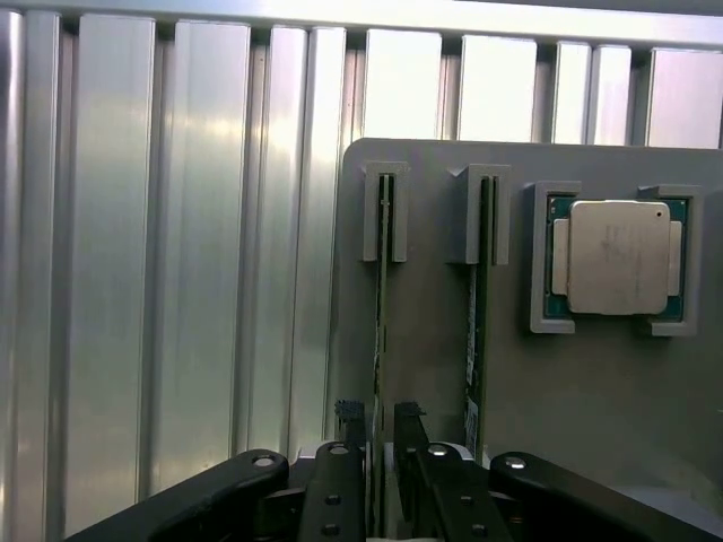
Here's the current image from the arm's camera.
Question: How much further away from here is the spot at pixel (308, 136) than the spot at pixel (488, 499)? Measure in centimetres. Roughly is fine.
Answer: ~10 centimetres

Question: Tell me the distance between the camera and the square processor at (618, 258). Measure in centimetres. Roughly is fine.
Answer: ~17 centimetres

Question: Less than 33 centimetres from the camera: is that where the spot at pixel (526, 335) is?
Answer: yes

Question: which is nearer, the spot at pixel (420, 488) or the spot at pixel (420, 338)
Answer: the spot at pixel (420, 488)

Question: How far away from the viewer does the spot at pixel (647, 465) sit? Measure in centimetres. Roughly is fine.
Answer: ~18 centimetres

Question: What distance is the spot at pixel (44, 523) from the camera at? Measure in centimetres. Roughly is fine.
Answer: ~19 centimetres

